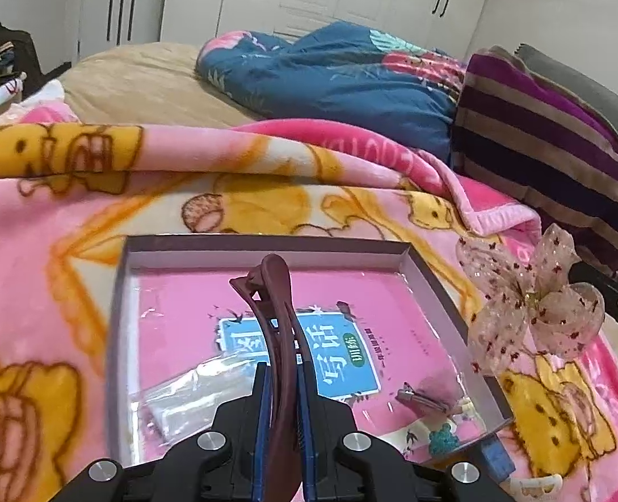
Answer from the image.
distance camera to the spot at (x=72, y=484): 48 mm
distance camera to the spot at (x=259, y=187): 449 mm
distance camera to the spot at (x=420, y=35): 2325 mm
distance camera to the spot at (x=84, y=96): 618 mm
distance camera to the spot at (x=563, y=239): 176 mm
